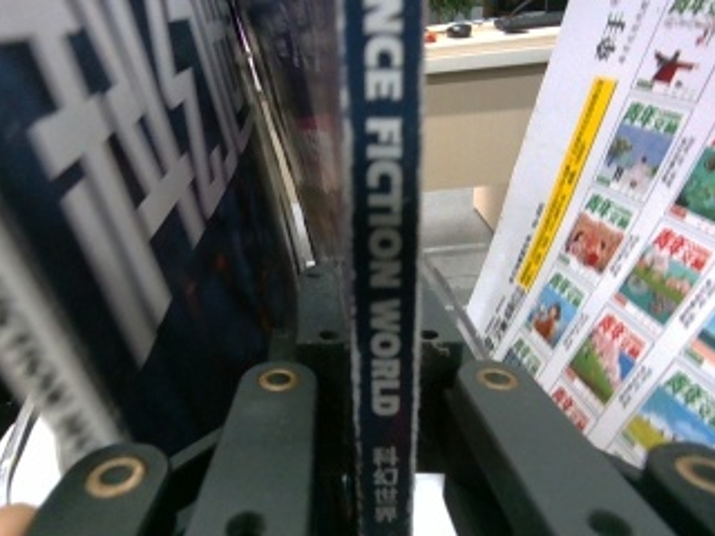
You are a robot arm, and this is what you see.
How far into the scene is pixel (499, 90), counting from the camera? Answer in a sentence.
Pixel (499, 90) sits 1.348 metres from the camera.
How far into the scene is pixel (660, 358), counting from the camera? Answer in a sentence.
Pixel (660, 358) sits 0.169 metres from the camera.
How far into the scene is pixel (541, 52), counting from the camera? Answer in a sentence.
Pixel (541, 52) sits 1.296 metres from the camera.
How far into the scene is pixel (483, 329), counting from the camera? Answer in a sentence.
Pixel (483, 329) sits 0.259 metres from the camera.
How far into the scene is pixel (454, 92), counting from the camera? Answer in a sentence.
Pixel (454, 92) sits 1.337 metres from the camera.
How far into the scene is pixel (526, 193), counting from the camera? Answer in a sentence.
Pixel (526, 193) sits 0.232 metres from the camera.
